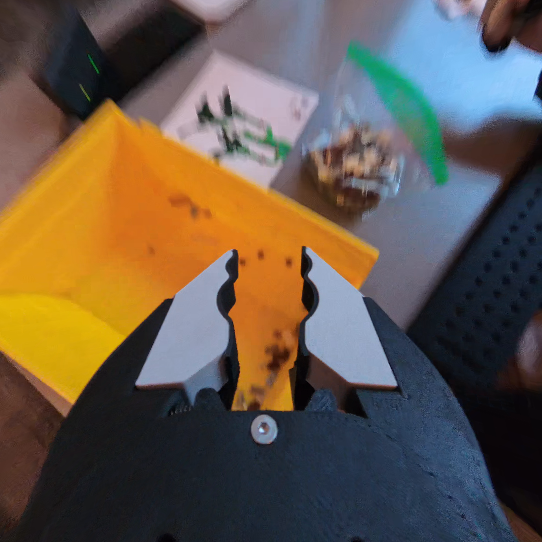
### What's the depth to the surface at (325,126), in cm? Number only.
32.9

### Find the real distance, not the image one, between the yellow bin @ (117,205) and the surface at (53,420). Measure in cm. Number only.
110.7

### Length of the straight line joining the surface at (19,26) and the bag @ (352,170), in cm? Number only.
220.4

### What's the depth to the yellow bin @ (117,205), in cm? Number only.
26.6

### Which is more close to camera, the surface at (53,420) or the bag @ (352,170)?
bag @ (352,170)

### i need the depth for the surface at (165,175)
Measure in cm. Number only.
27.2

### Nearer to camera: the surface at (373,53), or the surface at (394,187)?
surface at (394,187)

### Report the depth value at the surface at (19,26). Measure in cm. Number only.
127.3

